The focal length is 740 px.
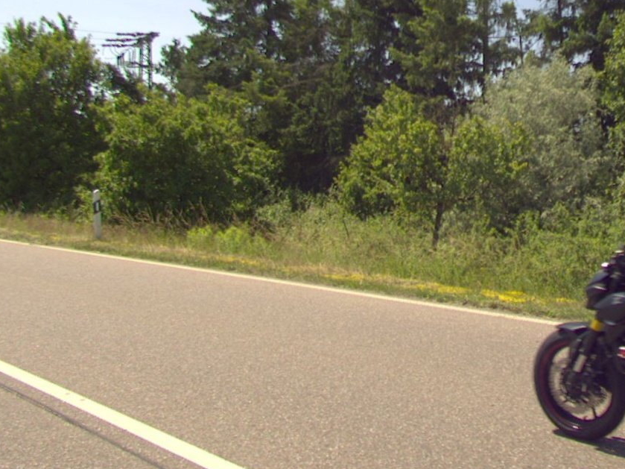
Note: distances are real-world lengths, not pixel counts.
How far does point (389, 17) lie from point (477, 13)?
4.30 meters

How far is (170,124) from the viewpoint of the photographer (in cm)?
2076

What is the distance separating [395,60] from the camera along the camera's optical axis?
28676 mm

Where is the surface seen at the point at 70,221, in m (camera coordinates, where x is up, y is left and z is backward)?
(0.50, 7.79, -26.40)

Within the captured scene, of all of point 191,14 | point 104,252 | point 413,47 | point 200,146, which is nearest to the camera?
point 104,252

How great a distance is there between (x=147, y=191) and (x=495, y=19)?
1312 cm

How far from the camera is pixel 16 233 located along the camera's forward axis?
1990cm

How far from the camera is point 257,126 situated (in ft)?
93.6

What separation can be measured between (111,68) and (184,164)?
726 inches

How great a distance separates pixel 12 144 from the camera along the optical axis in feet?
91.2

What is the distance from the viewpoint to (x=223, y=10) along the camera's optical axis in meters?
34.5

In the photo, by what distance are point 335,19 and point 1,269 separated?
17735mm

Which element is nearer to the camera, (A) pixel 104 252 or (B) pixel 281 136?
(A) pixel 104 252

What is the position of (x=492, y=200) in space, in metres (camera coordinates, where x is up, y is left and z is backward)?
(0.64, -3.55, -14.32)

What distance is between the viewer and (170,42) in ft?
122

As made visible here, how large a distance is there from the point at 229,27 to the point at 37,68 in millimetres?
8936

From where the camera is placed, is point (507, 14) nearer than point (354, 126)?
Yes

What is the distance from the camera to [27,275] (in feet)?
39.2

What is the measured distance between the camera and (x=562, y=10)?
22100 mm

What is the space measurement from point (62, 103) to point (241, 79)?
7.06 metres

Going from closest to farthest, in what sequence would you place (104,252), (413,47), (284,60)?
(104,252)
(413,47)
(284,60)

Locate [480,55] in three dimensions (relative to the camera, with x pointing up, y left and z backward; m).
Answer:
(6.04, -5.81, -24.98)
